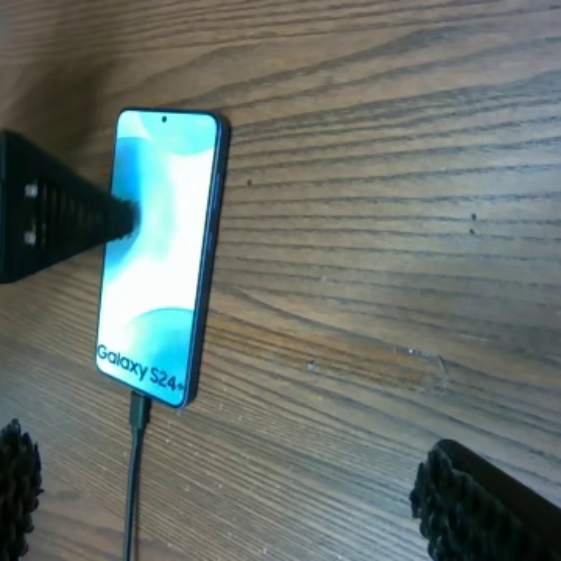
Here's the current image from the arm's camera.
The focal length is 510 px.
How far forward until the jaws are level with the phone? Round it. About 18 centimeters
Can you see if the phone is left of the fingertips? Yep
